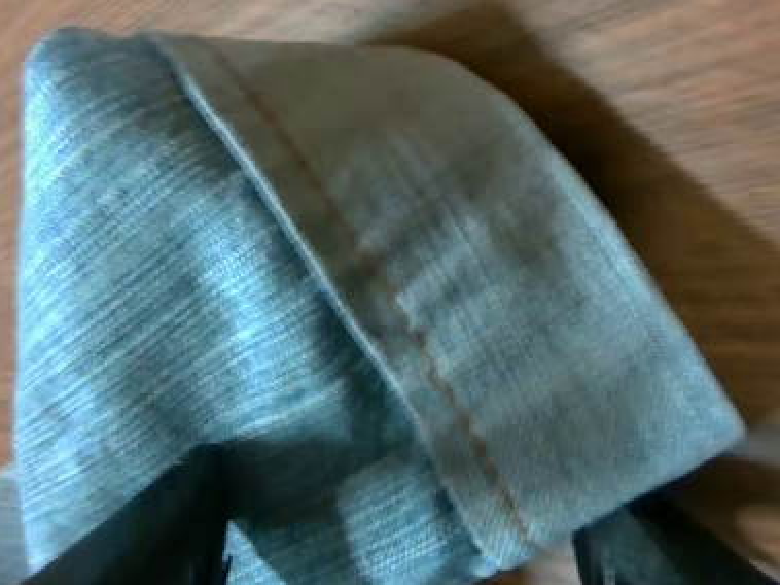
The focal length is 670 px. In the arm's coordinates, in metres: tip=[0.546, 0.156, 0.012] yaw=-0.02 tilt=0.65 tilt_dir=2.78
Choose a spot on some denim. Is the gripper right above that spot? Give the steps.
Denim: pixel (334, 287)
Going straight down, the gripper lands at: (412, 478)
Offset right in the picture ≈ 0.000 m
Offset up in the picture ≈ 0.032 m
Picture right, in the arm's axes = (cos(yaw), sin(yaw)) = (cos(-0.02), sin(-0.02)) = (1.000, -0.020)
Picture up, in the arm's axes = (-sin(yaw), cos(yaw)) = (0.020, 1.000)
Move = offset right × picture right + offset up × picture up = 0.000 × (1.000, -0.020) + 0.032 × (0.020, 1.000) = (0.001, 0.032) m
Goal = tip + move = (0.546, 0.156) + (0.001, 0.032) = (0.547, 0.188) m
Distance to move = √(0.001² + 0.032²) = 0.032 m
Lined up (within 0.02 m)? 0.032 ≥ 0.02, so no
